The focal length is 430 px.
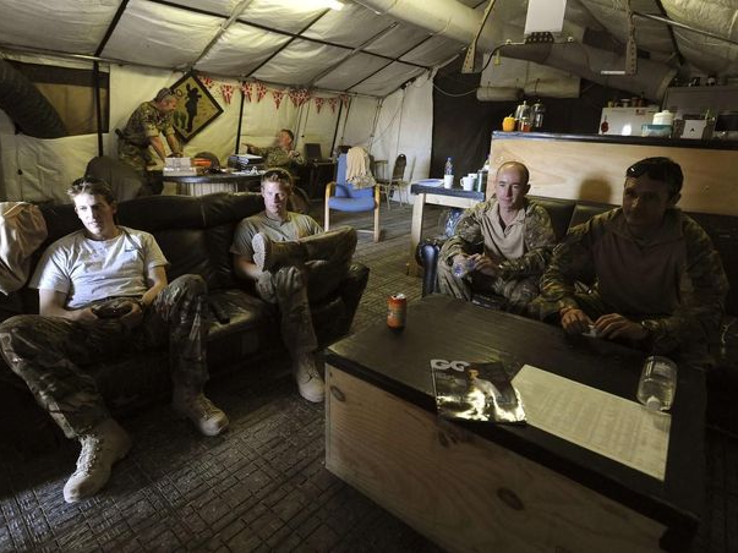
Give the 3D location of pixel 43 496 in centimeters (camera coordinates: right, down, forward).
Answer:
(-110, 74, 141)

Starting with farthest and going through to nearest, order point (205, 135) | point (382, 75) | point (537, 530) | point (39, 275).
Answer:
point (382, 75) → point (205, 135) → point (39, 275) → point (537, 530)

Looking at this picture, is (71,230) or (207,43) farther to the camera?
(207,43)

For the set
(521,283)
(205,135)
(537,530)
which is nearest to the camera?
(537,530)

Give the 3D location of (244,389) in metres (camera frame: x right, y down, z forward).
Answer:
(-0.61, 0.55, 2.06)

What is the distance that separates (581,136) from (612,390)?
1754mm

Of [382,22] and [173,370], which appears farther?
[382,22]

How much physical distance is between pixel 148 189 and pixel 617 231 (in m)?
4.21

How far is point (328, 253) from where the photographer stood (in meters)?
2.20

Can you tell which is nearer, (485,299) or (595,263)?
(595,263)

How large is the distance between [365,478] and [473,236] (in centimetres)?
153

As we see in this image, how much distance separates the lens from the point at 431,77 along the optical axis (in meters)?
7.10

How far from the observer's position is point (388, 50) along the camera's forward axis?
5998 millimetres

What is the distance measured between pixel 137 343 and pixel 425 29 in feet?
15.1

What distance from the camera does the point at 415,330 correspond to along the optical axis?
1572 mm

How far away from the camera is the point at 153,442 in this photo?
1685 millimetres

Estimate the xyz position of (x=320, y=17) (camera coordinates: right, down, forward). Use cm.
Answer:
(-54, -282, 466)

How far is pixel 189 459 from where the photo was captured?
1614mm

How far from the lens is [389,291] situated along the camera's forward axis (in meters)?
3.44

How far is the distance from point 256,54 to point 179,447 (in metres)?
4.76

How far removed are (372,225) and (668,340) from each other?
4.30m

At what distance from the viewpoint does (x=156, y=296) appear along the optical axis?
5.82 ft

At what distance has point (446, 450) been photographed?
1172 mm
